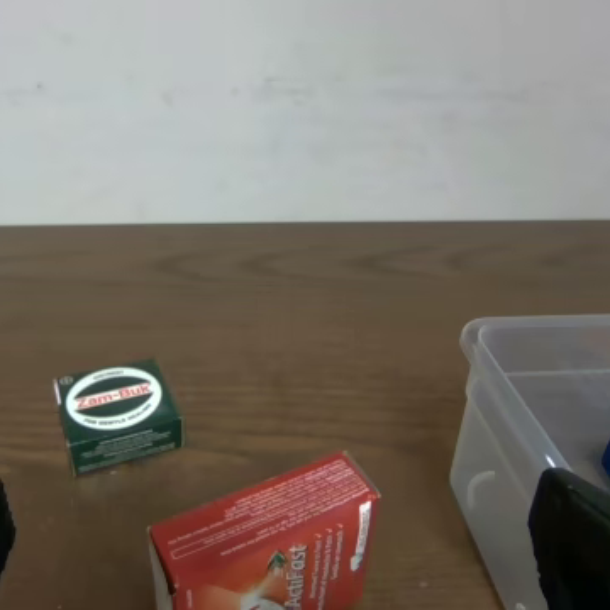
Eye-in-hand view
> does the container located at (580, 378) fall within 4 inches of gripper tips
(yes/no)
No
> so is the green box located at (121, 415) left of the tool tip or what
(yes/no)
Yes
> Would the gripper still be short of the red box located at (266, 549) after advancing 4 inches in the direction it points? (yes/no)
No
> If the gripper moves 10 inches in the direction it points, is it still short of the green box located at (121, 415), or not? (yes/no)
No
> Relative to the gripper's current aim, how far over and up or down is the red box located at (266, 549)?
Right 0.1 inches, down 3.6 inches
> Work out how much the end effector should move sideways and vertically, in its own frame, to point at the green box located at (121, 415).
Left 3.1 inches, down 4.8 inches
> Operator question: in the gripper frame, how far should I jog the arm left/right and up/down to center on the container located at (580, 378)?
Right 6.6 inches, down 3.5 inches
